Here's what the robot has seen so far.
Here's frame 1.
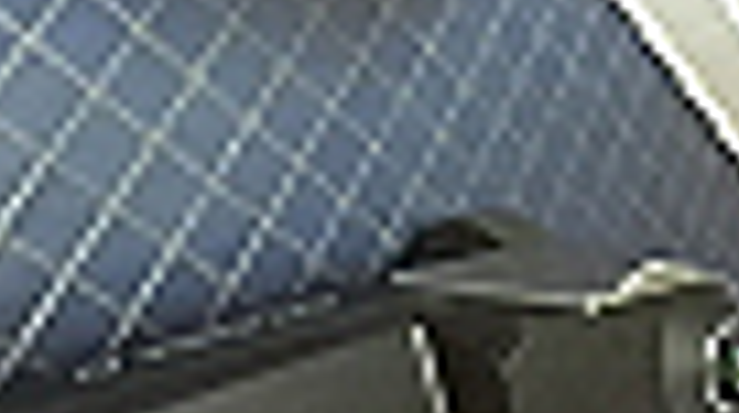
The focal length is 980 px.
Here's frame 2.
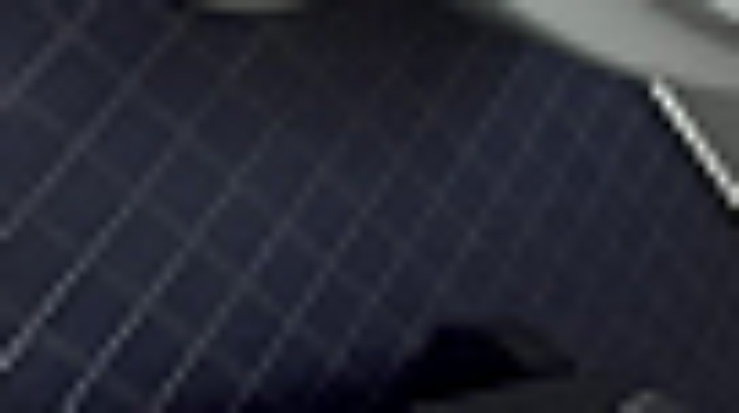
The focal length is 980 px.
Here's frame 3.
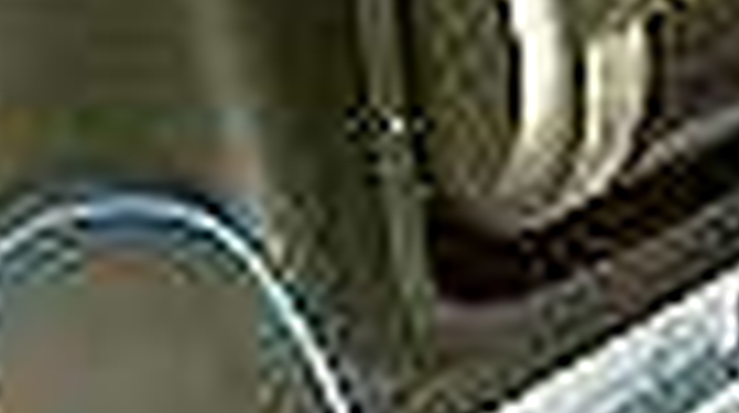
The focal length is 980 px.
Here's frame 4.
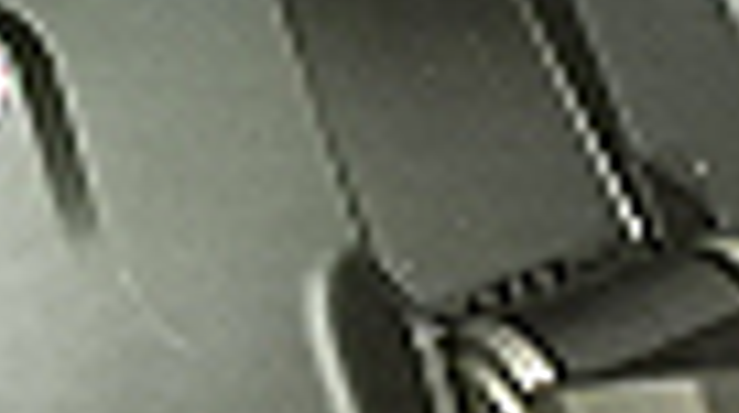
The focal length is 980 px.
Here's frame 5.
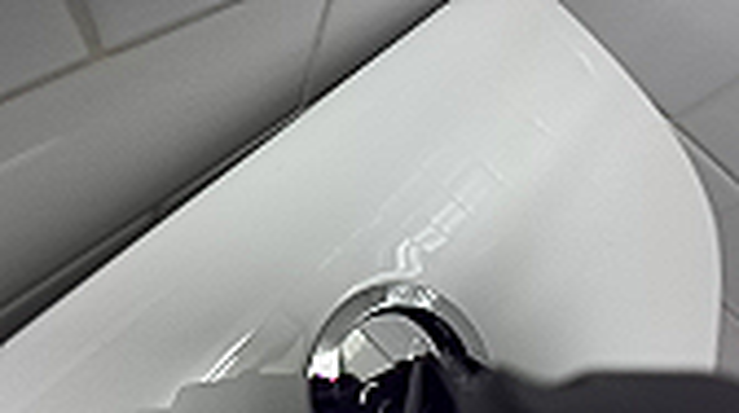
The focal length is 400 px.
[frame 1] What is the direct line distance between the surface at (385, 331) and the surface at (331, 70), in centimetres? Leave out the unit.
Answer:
29.5
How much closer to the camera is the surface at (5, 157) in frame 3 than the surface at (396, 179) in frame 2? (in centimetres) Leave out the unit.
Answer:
53.3
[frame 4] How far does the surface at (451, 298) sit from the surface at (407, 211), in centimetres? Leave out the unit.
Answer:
5.4
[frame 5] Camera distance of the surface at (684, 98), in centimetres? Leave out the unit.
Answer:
25.3
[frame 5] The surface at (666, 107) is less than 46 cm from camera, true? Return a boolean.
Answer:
true
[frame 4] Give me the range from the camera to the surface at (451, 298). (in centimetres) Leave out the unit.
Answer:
54.3
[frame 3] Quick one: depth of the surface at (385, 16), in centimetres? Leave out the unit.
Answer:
24.2
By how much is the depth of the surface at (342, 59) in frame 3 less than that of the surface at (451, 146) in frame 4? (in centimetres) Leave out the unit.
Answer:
32.7
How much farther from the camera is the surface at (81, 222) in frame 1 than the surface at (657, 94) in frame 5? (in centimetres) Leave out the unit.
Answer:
36.8
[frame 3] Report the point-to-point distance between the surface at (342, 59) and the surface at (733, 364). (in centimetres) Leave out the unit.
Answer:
22.3
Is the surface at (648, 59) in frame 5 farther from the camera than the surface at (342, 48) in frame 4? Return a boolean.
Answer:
false
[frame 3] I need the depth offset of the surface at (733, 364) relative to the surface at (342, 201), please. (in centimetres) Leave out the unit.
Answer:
10.5
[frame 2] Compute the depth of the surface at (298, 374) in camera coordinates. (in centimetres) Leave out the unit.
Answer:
73.3
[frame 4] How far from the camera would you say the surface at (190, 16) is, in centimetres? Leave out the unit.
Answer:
51.2
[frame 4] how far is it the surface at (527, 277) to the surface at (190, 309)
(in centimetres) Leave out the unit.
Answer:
19.5
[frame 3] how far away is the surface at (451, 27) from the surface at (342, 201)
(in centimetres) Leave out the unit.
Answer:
6.5
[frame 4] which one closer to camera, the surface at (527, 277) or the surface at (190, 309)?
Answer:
surface at (190, 309)
